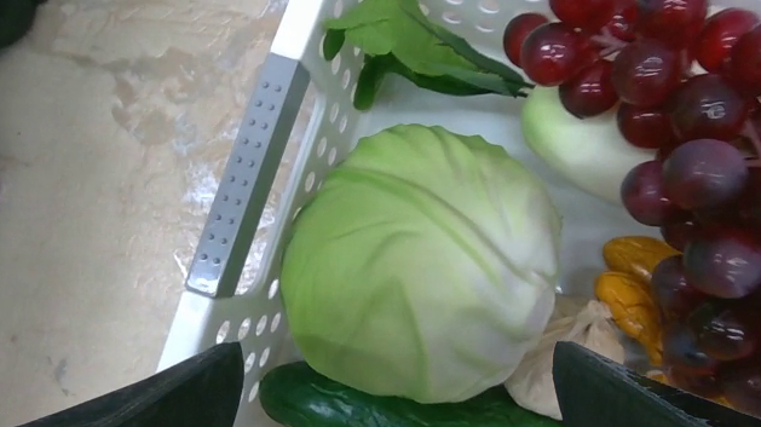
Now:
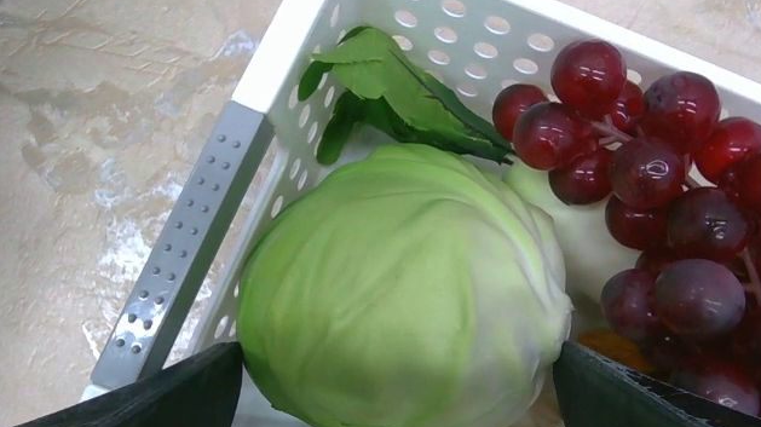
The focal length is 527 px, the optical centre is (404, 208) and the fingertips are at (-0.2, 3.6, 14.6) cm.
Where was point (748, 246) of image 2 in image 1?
[752, 124]
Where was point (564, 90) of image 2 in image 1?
[561, 9]
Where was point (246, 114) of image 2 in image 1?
[284, 61]
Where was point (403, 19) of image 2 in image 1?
out of view
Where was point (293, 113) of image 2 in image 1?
[324, 61]
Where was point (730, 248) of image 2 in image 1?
[728, 126]
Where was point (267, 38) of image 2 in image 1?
[292, 1]
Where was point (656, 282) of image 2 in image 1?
[663, 167]
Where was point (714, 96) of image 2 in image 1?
out of view
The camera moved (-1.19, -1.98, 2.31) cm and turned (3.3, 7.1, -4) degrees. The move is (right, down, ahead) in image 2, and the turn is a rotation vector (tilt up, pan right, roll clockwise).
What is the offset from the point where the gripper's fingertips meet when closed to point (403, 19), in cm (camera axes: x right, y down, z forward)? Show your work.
Match in image 1: out of view, so can't triangulate
Estimated depth ≈ 16.9 cm
Right of the camera = (x - centre x) × depth / focal length = (403 - 404) × 16.9 / 527 = 0.0 cm
Down from the camera = (y - centre y) × depth / focal length = (19 - 208) × 16.9 / 527 = -6.1 cm
From the fingertips = (right, down, depth) - fingertips = (0.0, -6.1, 16.9) - (-0.2, 3.6, 14.6) = (0.2, -9.7, 2.3) cm
Between the fingers? no
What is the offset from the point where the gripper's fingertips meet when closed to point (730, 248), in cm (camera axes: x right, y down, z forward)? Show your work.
Match in image 1: (728, 126)
Lens distortion: small
With the camera's turn undone = (728, 126) rotated by (-3.3, -7.1, 4) degrees = (646, 180)
Parallax in x = 646 - 730 = -84 px
Pixels from centre = 646 - 404 = 242 px
Depth = (focal length × move right - pixels from centre × move ahead) / parallax = (527 × (-1.19) - 242 × 2.31) / (-84) = (-627.13 - 559.02) / (-84) = -1186.15 / (-84) = 14.1 cm
Right of the camera = (x - centre x) × depth / focal length = (730 - 404) × 14.1 / 527 = 8.7 cm
Down from the camera = (y - centre y) × depth / focal length = (248 - 208) × 14.1 / 527 = 1.1 cm
From the fingertips = (right, down, depth) - fingertips = (8.7, 1.1, 14.1) - (-0.2, 3.6, 14.6) = (8.9, -2.5, -0.5) cm
Between the fingers? no
